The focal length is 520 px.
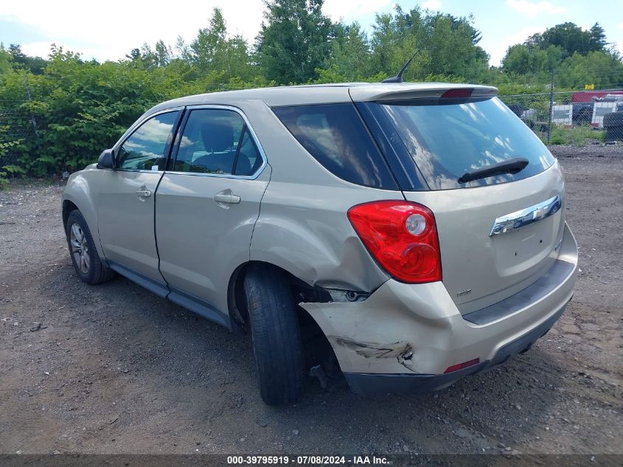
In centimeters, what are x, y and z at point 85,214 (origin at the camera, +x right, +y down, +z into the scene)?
(-209, -18, 479)

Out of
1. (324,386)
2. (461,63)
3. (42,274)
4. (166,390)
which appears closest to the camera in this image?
(324,386)

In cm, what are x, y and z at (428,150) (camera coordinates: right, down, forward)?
(57, -40, 253)

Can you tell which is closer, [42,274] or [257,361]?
[257,361]

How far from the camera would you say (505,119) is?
122 inches

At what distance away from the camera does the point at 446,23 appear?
3456 centimetres

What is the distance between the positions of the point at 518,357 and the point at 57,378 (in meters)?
3.11

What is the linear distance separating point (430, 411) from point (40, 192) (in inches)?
418

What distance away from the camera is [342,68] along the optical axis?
2688 centimetres

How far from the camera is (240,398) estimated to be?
3.19 meters

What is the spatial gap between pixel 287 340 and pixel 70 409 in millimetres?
1466

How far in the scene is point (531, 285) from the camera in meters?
2.81

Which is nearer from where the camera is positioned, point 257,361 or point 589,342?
point 257,361

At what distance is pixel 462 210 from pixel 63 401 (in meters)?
2.65

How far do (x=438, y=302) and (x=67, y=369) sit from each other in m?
2.69

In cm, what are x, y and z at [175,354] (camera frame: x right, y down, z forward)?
(-100, 88, 378)

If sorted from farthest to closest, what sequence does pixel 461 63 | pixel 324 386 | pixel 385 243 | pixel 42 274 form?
1. pixel 461 63
2. pixel 42 274
3. pixel 324 386
4. pixel 385 243

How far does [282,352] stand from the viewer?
2781 millimetres

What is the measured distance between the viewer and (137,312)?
451 centimetres

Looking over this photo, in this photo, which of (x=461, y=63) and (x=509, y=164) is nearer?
(x=509, y=164)

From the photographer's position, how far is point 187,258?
11.3ft

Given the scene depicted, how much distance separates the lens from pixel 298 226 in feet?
8.63

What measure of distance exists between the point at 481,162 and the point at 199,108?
1982 millimetres
